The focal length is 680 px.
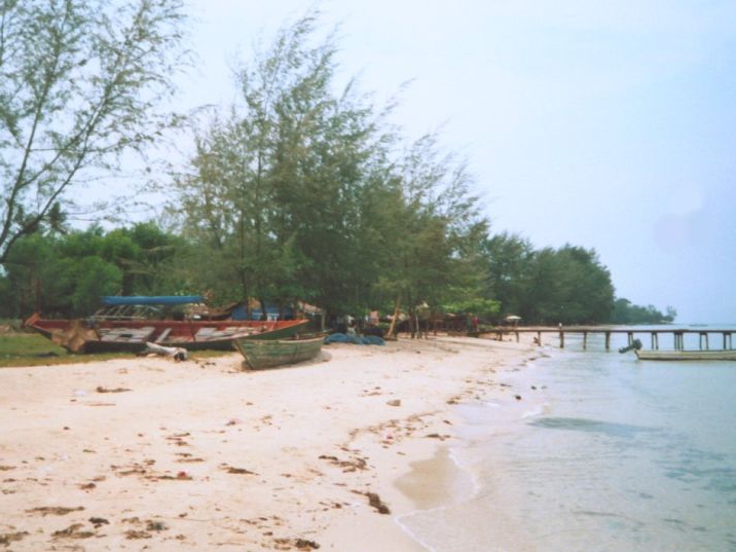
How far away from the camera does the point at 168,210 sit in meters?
24.5

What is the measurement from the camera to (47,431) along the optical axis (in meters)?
7.76

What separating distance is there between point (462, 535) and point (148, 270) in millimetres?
22546

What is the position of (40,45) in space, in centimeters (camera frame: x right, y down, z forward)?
(-913, -642, 1915)

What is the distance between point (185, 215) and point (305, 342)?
8015 millimetres

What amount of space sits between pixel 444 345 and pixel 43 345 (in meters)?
20.3

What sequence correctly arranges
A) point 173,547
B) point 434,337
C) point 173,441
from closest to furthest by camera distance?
point 173,547 → point 173,441 → point 434,337

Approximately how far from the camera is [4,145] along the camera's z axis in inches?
757

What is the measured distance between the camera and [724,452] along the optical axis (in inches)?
448

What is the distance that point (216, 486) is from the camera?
6.22 m

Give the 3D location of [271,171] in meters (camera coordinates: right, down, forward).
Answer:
(-3.55, -3.88, 25.22)

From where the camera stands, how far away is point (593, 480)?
8585 millimetres

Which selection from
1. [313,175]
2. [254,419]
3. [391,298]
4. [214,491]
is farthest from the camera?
[391,298]

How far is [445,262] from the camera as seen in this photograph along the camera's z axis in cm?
3748

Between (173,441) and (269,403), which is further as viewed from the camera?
(269,403)

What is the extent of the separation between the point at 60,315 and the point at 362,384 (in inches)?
1446

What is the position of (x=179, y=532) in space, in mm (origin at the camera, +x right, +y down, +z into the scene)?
(-1334, 1819, 4840)

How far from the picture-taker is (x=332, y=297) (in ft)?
95.6

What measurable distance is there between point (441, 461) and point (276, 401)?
3998 millimetres

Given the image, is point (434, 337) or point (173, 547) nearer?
point (173, 547)

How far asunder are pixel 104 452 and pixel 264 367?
10771 millimetres

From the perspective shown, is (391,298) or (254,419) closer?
(254,419)

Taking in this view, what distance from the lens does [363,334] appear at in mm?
34449
